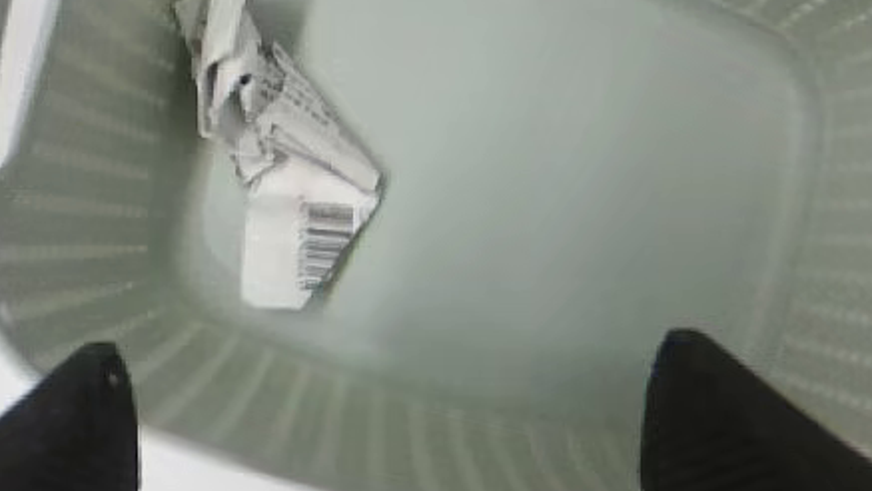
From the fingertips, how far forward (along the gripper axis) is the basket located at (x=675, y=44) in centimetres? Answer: 16.3
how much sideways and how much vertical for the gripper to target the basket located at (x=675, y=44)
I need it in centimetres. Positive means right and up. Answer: 7.9, 0.4
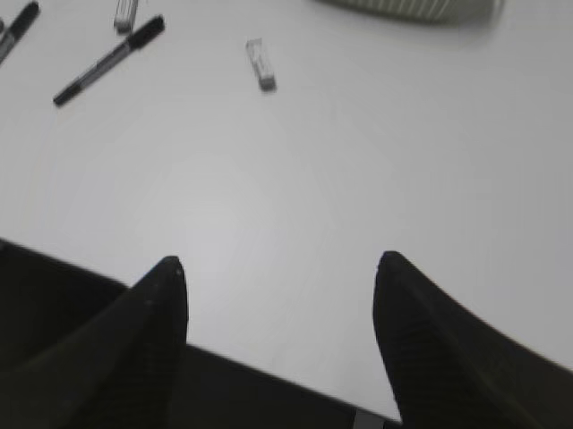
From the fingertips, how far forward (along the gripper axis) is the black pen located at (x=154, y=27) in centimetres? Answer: 38.3
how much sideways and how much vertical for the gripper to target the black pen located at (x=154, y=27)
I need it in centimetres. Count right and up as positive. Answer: -12.4, 4.6
